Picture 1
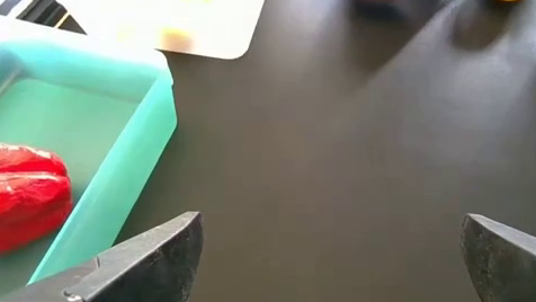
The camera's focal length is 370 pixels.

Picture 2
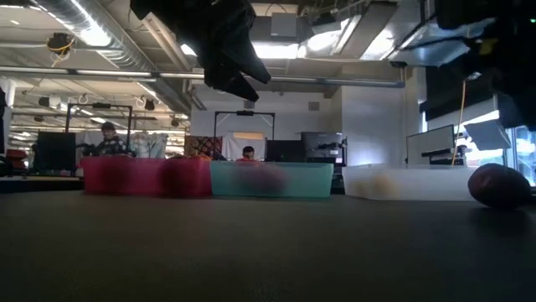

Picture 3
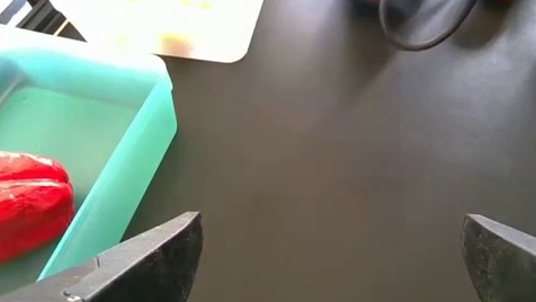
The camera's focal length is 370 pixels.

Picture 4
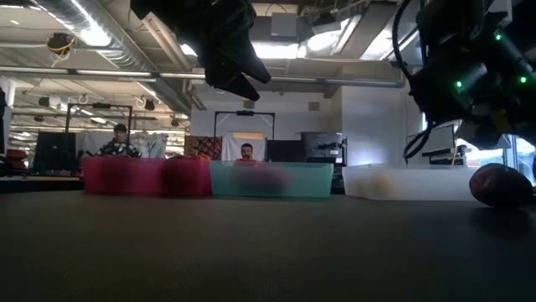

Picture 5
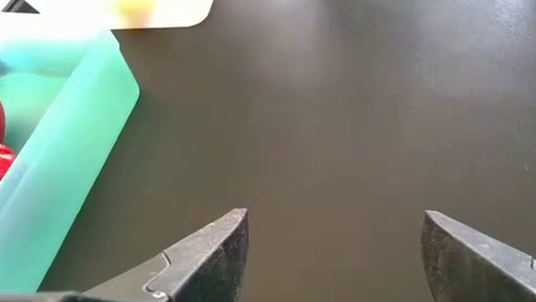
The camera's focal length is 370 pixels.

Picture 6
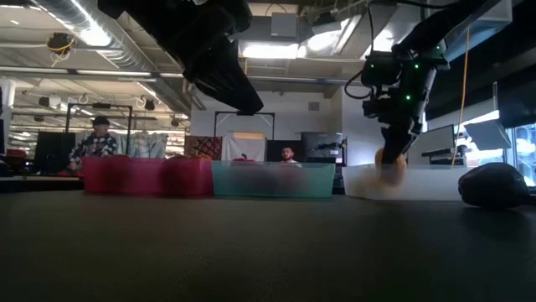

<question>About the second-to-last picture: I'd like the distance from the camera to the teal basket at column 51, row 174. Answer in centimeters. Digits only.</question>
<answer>23.5</answer>
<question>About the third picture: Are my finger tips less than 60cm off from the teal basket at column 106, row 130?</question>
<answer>yes</answer>
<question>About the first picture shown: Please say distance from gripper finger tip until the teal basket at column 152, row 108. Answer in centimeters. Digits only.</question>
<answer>20.6</answer>
